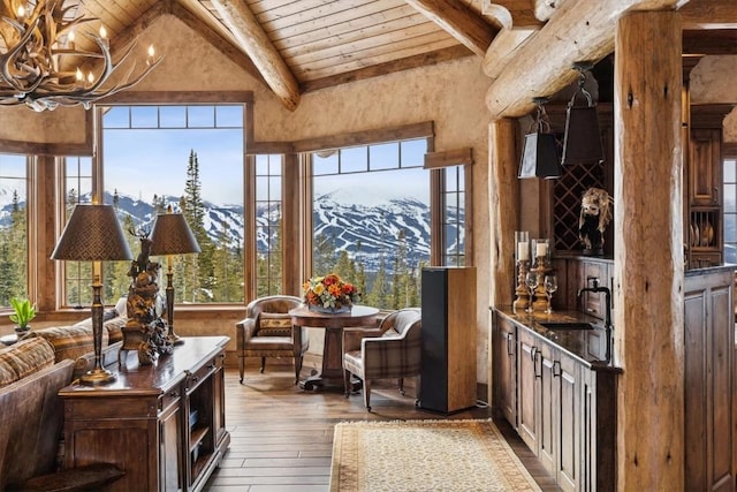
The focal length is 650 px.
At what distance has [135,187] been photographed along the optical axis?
7.73 m

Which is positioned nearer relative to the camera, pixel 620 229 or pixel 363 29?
pixel 620 229

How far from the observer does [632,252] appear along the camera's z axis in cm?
290

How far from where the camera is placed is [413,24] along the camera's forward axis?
5996mm

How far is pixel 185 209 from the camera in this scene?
771cm

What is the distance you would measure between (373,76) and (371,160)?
2.90 feet

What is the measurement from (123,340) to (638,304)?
2605 mm

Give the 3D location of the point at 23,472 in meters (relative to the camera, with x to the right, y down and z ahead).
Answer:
(-1.43, 0.94, 2.71)

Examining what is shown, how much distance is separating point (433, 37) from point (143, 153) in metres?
3.74

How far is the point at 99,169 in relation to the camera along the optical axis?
7.65 m

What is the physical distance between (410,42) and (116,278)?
4.34 m

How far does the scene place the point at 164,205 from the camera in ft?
25.2

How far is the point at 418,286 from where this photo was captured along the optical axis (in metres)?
6.82

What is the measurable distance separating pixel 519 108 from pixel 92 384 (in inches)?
145

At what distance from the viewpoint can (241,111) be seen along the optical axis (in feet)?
25.3

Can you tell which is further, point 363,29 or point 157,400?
point 363,29

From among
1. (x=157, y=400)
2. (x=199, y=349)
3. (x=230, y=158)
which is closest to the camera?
(x=157, y=400)

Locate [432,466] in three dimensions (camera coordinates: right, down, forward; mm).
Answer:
(410, 1412, 4203)

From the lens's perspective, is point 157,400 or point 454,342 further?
point 454,342

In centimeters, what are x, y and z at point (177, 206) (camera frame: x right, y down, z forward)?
(-225, -46, 772)

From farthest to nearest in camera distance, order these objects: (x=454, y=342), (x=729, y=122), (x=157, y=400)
(x=729, y=122) → (x=454, y=342) → (x=157, y=400)

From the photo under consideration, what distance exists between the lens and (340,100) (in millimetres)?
7176

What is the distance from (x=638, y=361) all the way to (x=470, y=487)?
4.76ft
